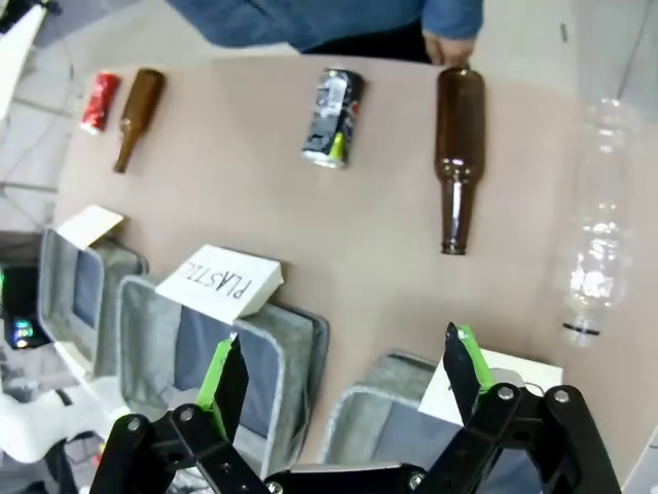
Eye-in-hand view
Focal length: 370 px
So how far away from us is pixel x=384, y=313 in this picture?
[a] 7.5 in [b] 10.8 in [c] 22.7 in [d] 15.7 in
d

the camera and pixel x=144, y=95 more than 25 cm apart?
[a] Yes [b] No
a

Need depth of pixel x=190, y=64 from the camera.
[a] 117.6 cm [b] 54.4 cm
b

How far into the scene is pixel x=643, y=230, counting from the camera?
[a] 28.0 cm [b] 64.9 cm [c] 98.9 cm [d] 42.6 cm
a

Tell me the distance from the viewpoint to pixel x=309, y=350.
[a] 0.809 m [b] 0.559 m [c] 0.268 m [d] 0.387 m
d

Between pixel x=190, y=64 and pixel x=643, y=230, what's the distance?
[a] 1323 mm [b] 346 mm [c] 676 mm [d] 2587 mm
c

